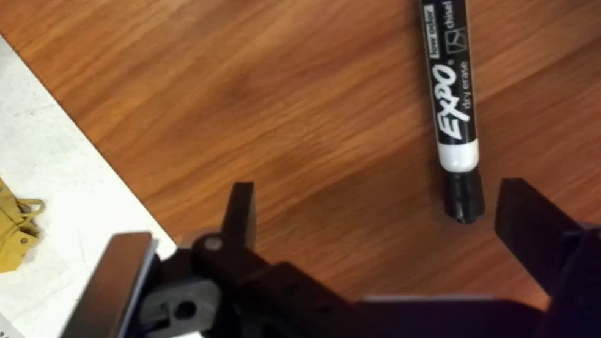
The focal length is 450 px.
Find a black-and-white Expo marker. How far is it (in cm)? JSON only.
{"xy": [450, 71], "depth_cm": 18.9}
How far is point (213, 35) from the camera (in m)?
0.203
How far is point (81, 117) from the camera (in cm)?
21.7
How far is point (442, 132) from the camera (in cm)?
20.2
